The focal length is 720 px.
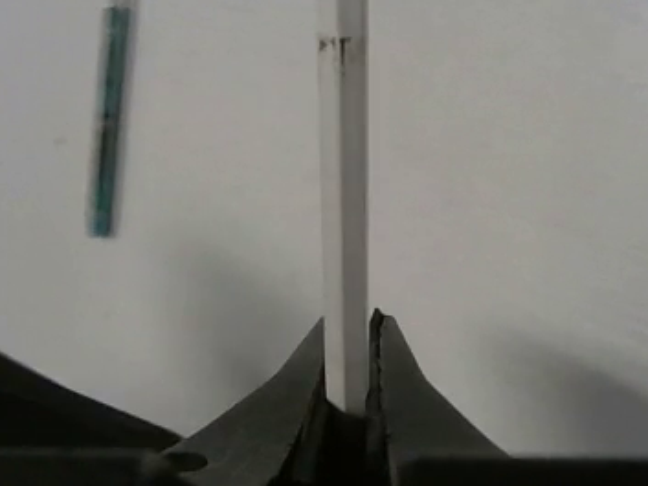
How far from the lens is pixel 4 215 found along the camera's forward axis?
46.2cm

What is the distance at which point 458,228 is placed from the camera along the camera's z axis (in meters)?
0.23

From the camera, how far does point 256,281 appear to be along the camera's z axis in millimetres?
303

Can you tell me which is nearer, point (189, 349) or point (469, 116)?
point (469, 116)

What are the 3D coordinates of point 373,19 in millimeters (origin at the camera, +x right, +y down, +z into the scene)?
(18, -80, 257)

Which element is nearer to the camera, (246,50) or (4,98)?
(246,50)

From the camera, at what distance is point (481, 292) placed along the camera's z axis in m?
0.23

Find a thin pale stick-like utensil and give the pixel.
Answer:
[346,77]

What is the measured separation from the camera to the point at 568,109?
0.21 m

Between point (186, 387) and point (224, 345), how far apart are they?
3.6 centimetres

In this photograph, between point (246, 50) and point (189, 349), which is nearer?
point (246, 50)

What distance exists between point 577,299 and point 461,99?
0.246 feet

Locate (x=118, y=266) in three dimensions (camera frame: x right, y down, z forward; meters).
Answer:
(-0.103, 0.012, 0.375)

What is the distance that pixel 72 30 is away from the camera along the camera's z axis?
1.314 ft

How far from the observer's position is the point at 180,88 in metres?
0.34

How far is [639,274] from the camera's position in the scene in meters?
0.19

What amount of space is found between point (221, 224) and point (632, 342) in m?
0.18

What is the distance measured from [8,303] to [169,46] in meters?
0.21
